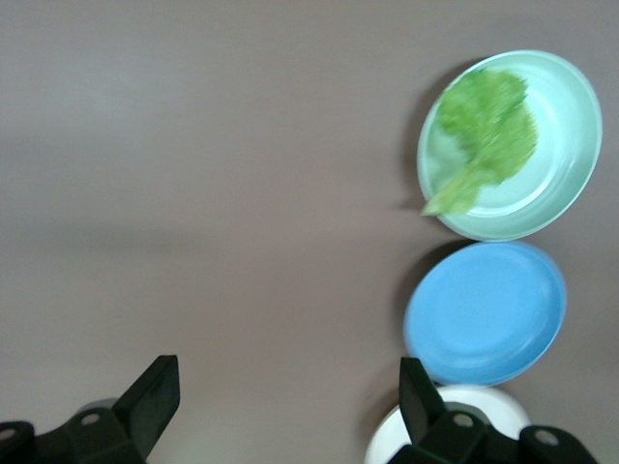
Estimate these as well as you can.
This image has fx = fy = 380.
Is the pixel column number of the blue plate at pixel (486, 311) higher than that of the image's centre column?
Answer:
yes
Taking leftward in the camera view as positive, is the sideways position of the lettuce minus that of the gripper negative or positive?
Answer:
negative
Which gripper side, right or left, should face away from the lettuce for a sideways push, as the camera sees it?
Answer:
left
